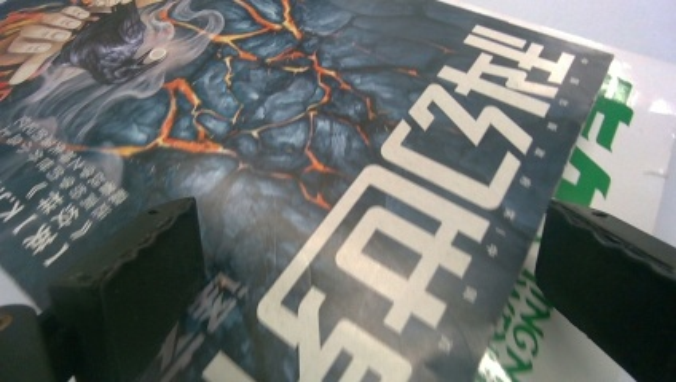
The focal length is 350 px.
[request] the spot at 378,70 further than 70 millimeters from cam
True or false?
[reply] True.
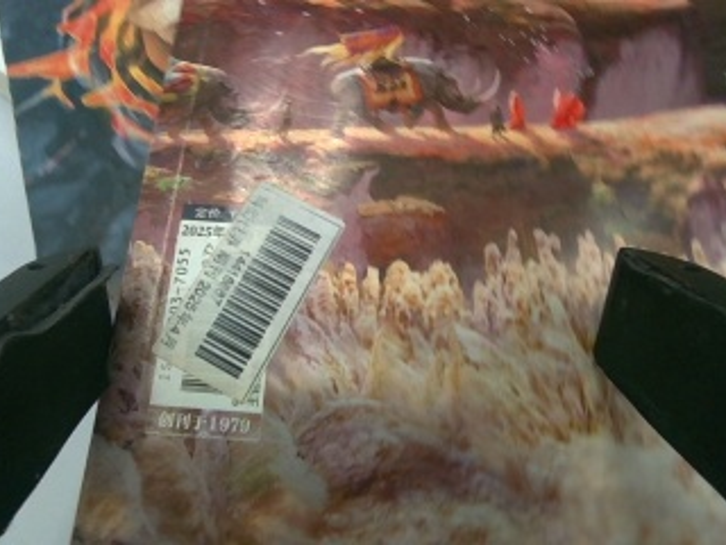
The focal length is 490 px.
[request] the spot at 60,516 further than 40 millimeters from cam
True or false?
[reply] True.
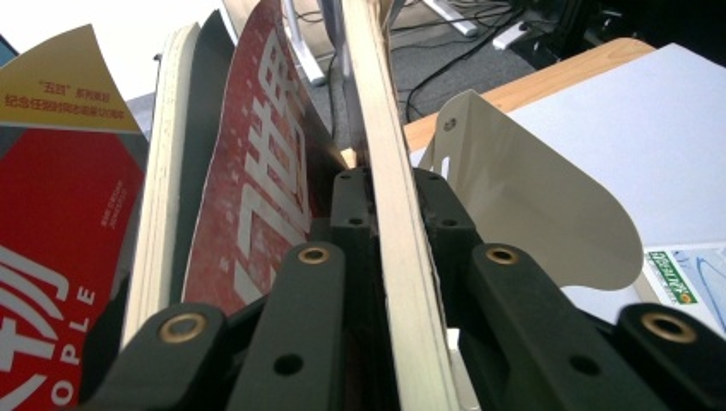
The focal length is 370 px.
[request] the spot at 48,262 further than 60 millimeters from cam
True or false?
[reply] True.
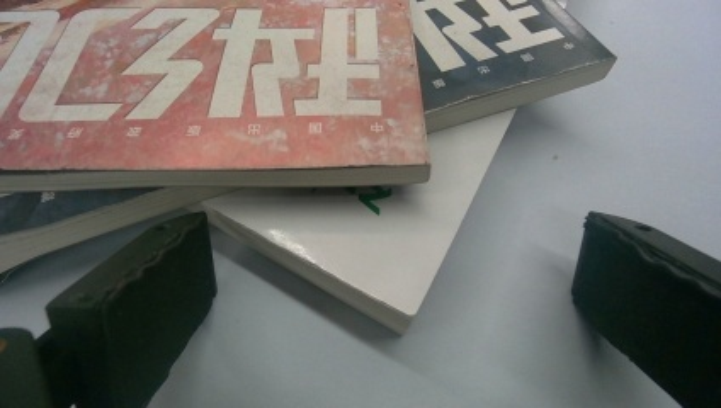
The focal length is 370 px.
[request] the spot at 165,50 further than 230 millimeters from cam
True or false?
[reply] False.
